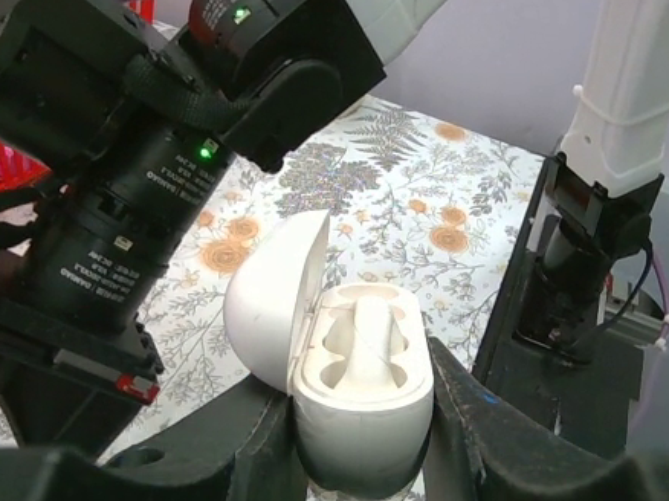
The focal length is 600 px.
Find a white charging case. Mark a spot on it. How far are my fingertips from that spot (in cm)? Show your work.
Where the fingertips would meet: pixel (365, 347), depth ≈ 14.9 cm
White charging case: pixel (361, 387), depth ≈ 9.7 cm
Ahead = object depth - fingertip depth = 9.7 - 14.9 = -5.2 cm
Right of the fingertips ≈ 0.0 cm
Down from the fingertips ≈ 0.0 cm
Total distance = √(ahead² + right² + down²) = √((-5.2)² + 0.0² + 0.0²) = 5.2 cm
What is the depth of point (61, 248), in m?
0.256
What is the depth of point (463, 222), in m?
0.632
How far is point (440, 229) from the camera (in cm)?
61.7
